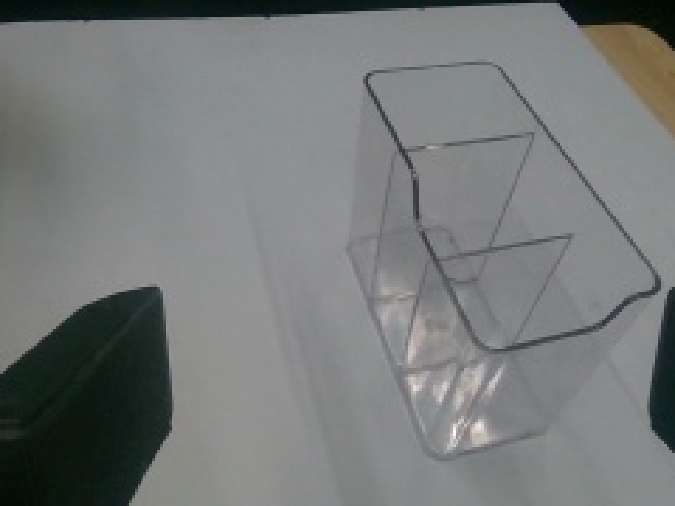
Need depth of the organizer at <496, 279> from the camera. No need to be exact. 24 centimeters.
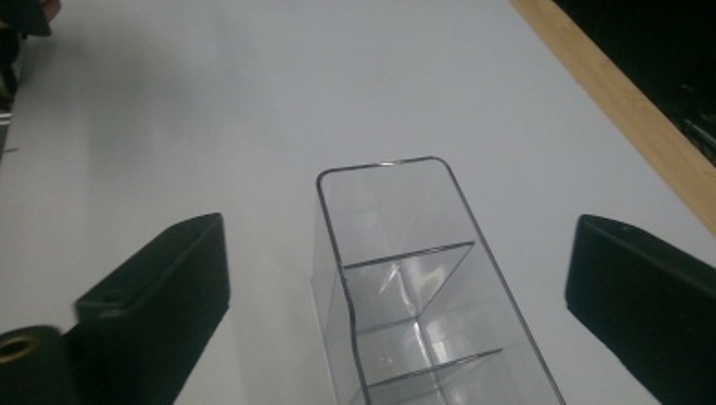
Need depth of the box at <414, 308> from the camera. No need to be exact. 25 centimeters.
